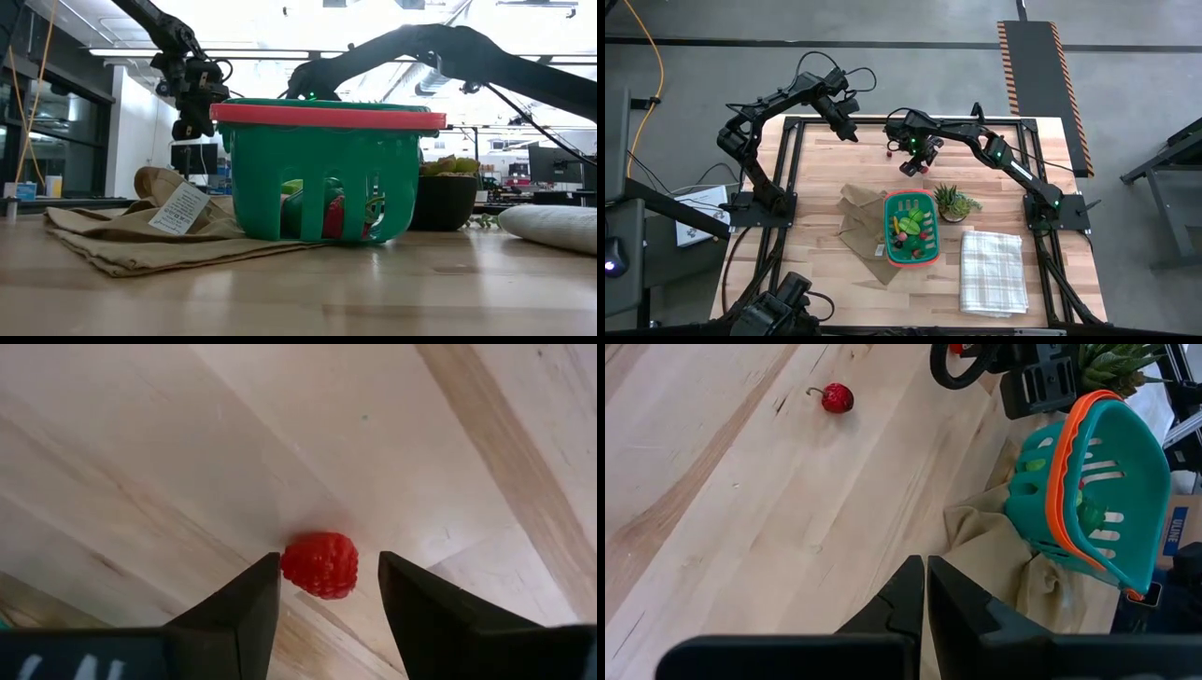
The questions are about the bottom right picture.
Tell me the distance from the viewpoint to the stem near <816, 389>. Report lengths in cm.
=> 22.4 centimetres
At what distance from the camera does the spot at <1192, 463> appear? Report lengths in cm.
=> 80.3 centimetres
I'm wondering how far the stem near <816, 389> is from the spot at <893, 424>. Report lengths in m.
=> 0.073 metres
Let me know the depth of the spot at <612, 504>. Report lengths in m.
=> 0.170 metres
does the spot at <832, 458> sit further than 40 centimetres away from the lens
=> nope
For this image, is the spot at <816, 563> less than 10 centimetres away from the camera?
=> nope
